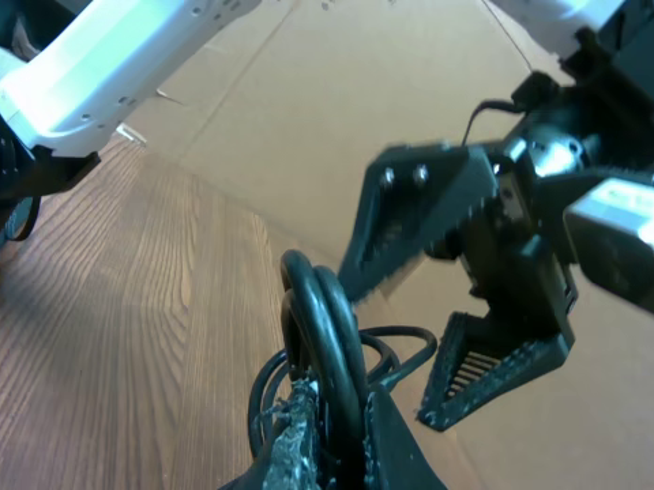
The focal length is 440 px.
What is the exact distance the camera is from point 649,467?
552mm

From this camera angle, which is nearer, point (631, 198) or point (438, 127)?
point (631, 198)

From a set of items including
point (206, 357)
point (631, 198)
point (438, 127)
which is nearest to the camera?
point (631, 198)

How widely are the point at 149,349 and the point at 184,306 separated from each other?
0.102m

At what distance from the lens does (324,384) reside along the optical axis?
78mm

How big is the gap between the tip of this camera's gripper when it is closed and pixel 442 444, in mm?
731

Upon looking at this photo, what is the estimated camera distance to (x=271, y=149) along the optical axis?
0.956 metres

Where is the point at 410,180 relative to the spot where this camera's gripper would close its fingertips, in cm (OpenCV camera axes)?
(3.2, -6.3, 10.2)

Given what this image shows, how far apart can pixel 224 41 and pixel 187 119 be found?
0.165 m

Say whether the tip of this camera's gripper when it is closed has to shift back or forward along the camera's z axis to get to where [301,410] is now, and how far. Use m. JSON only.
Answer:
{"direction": "back", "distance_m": 0.018}

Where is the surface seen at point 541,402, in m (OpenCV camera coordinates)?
(0.353, 0.259, 0.704)

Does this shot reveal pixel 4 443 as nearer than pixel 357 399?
No

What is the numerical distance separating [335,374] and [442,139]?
3.364ft

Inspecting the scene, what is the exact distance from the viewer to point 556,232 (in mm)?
201

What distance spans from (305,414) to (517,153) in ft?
0.528

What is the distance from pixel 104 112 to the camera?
328 millimetres

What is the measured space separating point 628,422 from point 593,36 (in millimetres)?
591

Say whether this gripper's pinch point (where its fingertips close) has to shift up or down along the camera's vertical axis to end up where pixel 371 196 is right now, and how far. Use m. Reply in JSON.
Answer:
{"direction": "up", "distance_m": 0.056}

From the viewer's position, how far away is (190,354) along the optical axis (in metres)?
0.505

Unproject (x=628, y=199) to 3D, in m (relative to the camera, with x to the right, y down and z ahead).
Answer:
(0.119, -0.018, 0.166)

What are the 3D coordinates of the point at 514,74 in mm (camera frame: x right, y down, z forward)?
(433, -395, 989)

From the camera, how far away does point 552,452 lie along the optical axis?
652 millimetres

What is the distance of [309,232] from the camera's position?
1.080 metres

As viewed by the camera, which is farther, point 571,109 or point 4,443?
point 4,443

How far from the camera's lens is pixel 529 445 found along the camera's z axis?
2.241ft

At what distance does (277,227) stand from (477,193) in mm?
880

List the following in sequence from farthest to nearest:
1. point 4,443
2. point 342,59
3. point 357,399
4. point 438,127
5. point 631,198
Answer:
point 438,127 → point 342,59 → point 4,443 → point 631,198 → point 357,399
